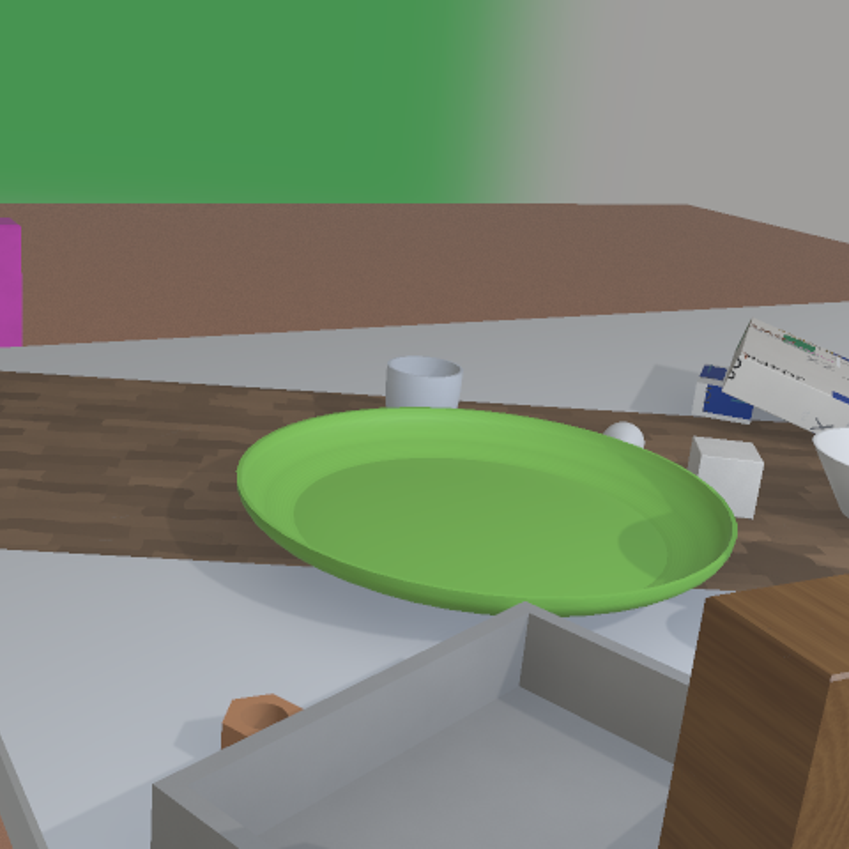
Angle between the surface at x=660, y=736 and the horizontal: 90 deg
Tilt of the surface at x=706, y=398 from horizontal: 90 deg
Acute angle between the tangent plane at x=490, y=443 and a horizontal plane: 28 deg
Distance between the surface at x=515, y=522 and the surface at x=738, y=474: 13 centimeters
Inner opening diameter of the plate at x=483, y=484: 24 centimeters
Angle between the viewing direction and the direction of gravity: 72 deg
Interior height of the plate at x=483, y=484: 2 centimeters
